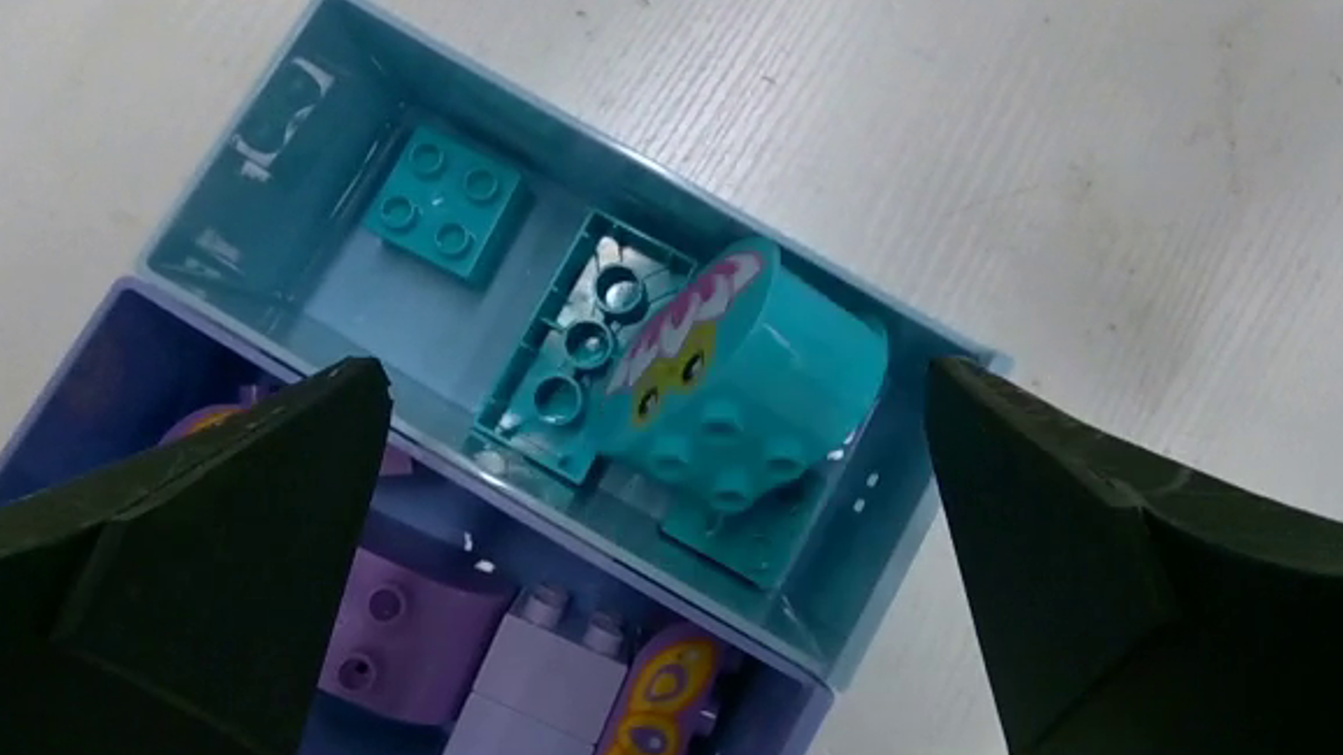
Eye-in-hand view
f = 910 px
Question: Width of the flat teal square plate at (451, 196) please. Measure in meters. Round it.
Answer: About 0.03 meters

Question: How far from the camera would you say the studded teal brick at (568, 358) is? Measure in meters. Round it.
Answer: About 0.23 meters

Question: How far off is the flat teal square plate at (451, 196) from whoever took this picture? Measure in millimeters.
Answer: About 237 millimeters

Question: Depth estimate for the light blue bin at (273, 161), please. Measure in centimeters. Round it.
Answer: About 21 centimeters

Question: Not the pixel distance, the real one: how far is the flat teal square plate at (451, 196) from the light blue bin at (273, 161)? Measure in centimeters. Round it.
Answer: About 5 centimeters

